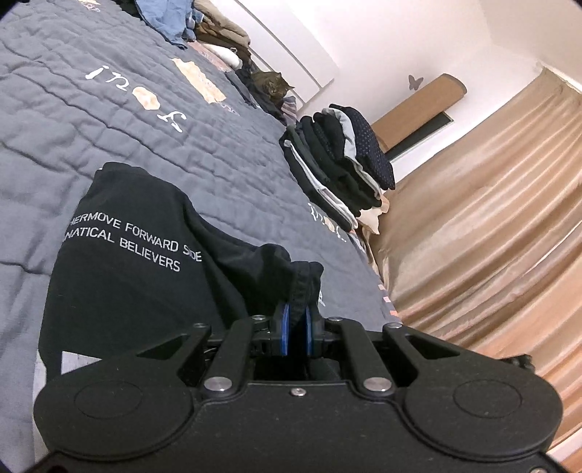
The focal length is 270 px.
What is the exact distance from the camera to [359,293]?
602 millimetres

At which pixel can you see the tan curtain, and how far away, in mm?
(491, 225), 1187 mm

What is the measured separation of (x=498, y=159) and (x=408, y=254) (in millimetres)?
836

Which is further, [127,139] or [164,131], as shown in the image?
[164,131]

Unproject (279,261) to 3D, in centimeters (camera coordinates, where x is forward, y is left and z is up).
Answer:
(16.4, 1.1, -1.3)

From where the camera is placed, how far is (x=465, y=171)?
1.400 m

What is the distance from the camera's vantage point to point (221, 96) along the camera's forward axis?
0.729 m

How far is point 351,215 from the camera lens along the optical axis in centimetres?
89.8

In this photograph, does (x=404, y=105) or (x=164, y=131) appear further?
(x=404, y=105)

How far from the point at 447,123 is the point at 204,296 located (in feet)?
6.786

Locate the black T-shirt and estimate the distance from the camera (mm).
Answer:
(138,276), 151 mm

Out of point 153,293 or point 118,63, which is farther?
point 118,63

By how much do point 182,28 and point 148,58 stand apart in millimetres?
428

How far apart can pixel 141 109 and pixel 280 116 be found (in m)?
0.967

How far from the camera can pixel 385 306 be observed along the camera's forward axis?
71.9 cm

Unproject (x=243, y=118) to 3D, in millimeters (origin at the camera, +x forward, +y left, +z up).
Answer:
(771, 170, 378)

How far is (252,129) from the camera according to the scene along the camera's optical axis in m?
0.756

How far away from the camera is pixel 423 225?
1.474m

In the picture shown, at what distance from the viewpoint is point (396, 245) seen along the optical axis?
1.550 metres
